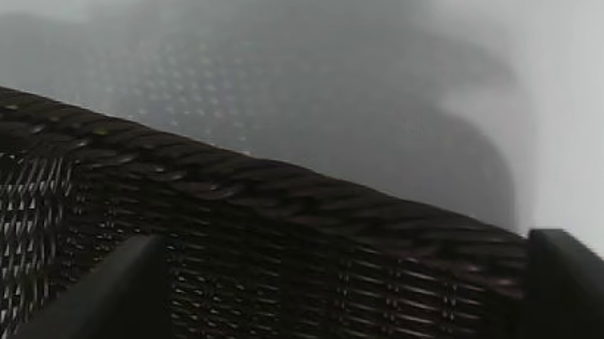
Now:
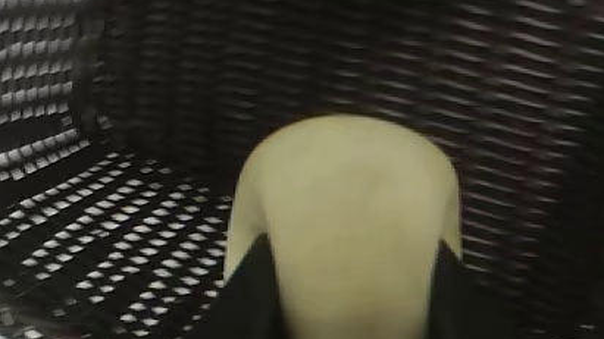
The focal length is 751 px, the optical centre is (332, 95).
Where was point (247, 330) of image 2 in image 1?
on the gripper
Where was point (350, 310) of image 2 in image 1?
out of view
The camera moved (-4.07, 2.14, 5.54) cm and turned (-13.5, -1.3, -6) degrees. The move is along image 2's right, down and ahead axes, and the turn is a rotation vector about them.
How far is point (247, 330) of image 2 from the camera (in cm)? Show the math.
In image 1: it moves with the camera, so can't triangulate
Depth by eye: about 8.7 cm
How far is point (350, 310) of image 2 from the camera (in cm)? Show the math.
In image 1: out of view, so can't triangulate
Depth by eye: about 9.3 cm
